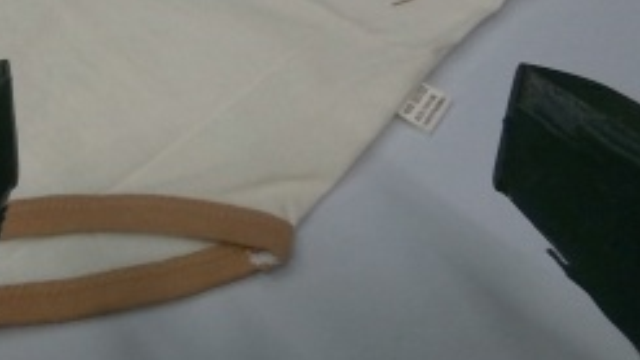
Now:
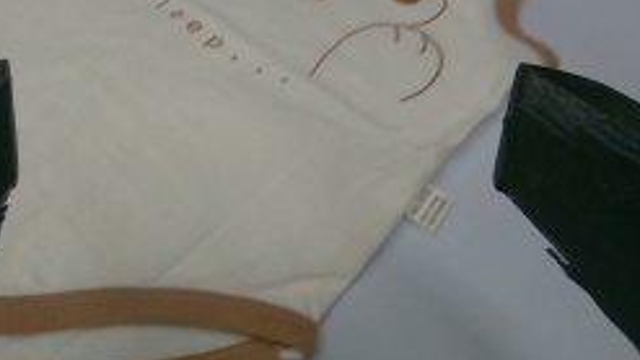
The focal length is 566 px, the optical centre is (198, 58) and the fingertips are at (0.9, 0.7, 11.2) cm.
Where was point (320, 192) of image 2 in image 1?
[300, 94]
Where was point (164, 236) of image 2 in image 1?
[122, 143]
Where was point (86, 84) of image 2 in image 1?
[45, 0]
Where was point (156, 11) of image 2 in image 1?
out of view
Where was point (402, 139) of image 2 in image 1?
[394, 40]
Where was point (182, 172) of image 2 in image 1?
[146, 79]
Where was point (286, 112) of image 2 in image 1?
[264, 19]
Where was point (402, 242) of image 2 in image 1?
[394, 141]
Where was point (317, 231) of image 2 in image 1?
[296, 133]
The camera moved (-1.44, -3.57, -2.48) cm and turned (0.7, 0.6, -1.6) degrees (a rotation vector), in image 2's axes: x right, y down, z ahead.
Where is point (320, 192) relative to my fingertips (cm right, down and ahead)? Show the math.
In image 1: (300, 94)
Lens distortion: small
Corrected for the turn = (300, 94) rotated by (-0.7, -0.6, 1.6) degrees = (293, 104)
Disparity in y = 104 - 192 = -88 px
Pixels from centre = 104 - 58 = 46 px
Depth = (focal length × move down - pixels from centre × move ahead) / disparity = (566 × (-3.57) - 46 × (-2.48)) / (-88) = (-2020.62 - (-114.08)) / (-88) = -1906.54 / (-88) = 21.7 cm
Right of the camera = (x - centre x) × depth / focal length = (320 - 198) × 21.7 / 566 = 4.7 cm
Down from the camera = (y - centre y) × depth / focal length = (192 - 58) × 21.7 / 566 = 5.1 cm
Offset = (right, down, depth) - fingertips = (4.7, 5.1, 21.7) - (0.9, 0.7, 11.2) = (3.8, 4.4, 10.5) cm
Between the fingers? no
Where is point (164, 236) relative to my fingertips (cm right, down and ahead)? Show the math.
In image 1: (122, 143)
Lens distortion: small
Corrected for the turn = (122, 143) rotated by (-0.7, -0.6, 1.6) degrees = (113, 148)
Disparity in y = 148 - 236 = -88 px
Pixels from centre = 148 - 58 = 90 px
Depth = (focal length × move down - pixels from centre × move ahead) / disparity = (566 × (-3.57) - 90 × (-2.48)) / (-88) = (-2020.62 - (-223.2)) / (-88) = -1797.42 / (-88) = 20.4 cm
Right of the camera = (x - centre x) × depth / focal length = (164 - 198) × 20.4 / 566 = -1.2 cm
Down from the camera = (y - centre y) × depth / focal length = (236 - 58) × 20.4 / 566 = 6.4 cm
Offset = (right, down, depth) - fingertips = (-1.2, 6.4, 20.4) - (0.9, 0.7, 11.2) = (-2.1, 5.7, 9.2) cm
Between the fingers? no
